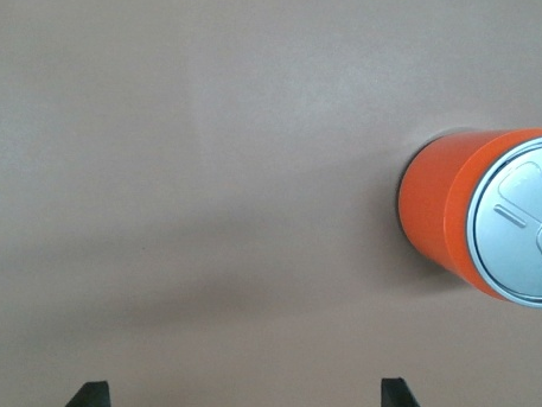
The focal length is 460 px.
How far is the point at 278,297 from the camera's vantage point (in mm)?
643

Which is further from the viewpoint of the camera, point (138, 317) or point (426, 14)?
point (138, 317)

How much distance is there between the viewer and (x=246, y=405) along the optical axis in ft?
2.18

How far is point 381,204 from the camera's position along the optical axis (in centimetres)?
62.6

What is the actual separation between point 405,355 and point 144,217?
41.9cm

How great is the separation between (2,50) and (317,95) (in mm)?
411

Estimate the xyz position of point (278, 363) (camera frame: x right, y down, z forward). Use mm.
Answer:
(10, 232, 656)

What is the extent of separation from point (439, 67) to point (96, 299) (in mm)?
563

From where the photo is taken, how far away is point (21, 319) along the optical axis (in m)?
0.65

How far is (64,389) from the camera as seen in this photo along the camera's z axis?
660mm

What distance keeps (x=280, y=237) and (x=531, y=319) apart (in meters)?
0.38

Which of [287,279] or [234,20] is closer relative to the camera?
[234,20]

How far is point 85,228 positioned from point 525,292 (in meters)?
0.54

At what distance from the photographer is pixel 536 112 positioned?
1.994ft

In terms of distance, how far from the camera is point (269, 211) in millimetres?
627

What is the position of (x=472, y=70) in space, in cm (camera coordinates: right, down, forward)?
(26.5, -17.4, 60.2)

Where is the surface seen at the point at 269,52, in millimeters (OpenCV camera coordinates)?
(-1, -195, 600)

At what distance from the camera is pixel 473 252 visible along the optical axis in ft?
1.40

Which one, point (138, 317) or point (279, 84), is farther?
point (138, 317)

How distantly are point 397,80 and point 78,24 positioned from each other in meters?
0.42

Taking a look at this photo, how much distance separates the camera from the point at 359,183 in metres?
0.62
